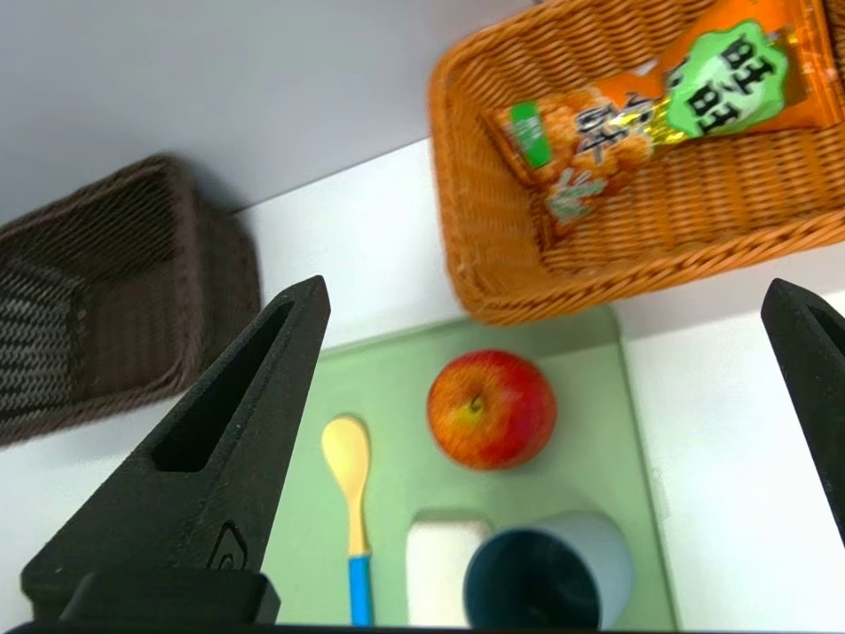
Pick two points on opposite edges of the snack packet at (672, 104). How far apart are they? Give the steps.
Actual size ≈ 19.6 cm
Edges: (514, 169), (829, 40)
Size in the image = √((829 - 514)² + (169 - 40)²) = 340 px
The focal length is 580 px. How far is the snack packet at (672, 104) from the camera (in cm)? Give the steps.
Depth = focal length · actual size / size in the image = 580 · 19.6 / 340 = 33.4 cm
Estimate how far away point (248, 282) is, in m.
0.507
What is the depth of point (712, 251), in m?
0.290
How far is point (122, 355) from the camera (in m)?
0.574
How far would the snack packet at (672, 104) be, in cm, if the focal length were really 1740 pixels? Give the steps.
Depth = focal length · actual size / size in the image = 1740 · 19.6 / 340 = 100.3 cm
